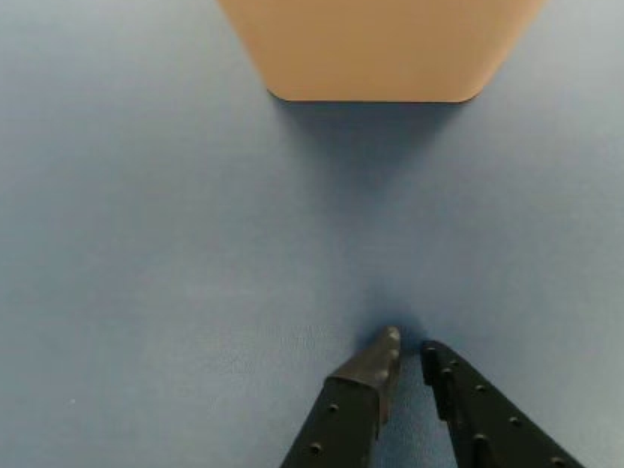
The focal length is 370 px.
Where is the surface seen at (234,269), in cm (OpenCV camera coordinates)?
(-2.8, 1.3, 14.4)

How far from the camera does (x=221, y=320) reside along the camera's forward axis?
14.4 centimetres

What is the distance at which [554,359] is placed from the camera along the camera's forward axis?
12.9cm

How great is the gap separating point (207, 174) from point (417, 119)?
85 millimetres

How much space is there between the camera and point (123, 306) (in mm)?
149

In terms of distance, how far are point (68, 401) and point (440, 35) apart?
180mm

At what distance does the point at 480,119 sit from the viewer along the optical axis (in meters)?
0.135

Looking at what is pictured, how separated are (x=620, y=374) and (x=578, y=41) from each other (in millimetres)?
129

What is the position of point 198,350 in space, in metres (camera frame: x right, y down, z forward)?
(-0.041, 0.042, 0.145)

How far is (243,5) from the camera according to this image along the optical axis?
0.097 meters

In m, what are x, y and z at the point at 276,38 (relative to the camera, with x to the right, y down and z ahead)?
(-0.011, -0.059, 0.110)

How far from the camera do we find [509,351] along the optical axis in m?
0.131

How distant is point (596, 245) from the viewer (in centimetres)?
12.8

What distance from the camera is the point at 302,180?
5.59 inches

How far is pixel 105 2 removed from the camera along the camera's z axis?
16.0 centimetres

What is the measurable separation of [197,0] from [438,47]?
0.353ft

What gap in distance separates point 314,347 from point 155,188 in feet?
0.282

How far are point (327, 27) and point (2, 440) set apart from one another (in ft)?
0.610

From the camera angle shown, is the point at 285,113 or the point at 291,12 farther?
the point at 285,113

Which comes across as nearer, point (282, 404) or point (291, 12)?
point (291, 12)
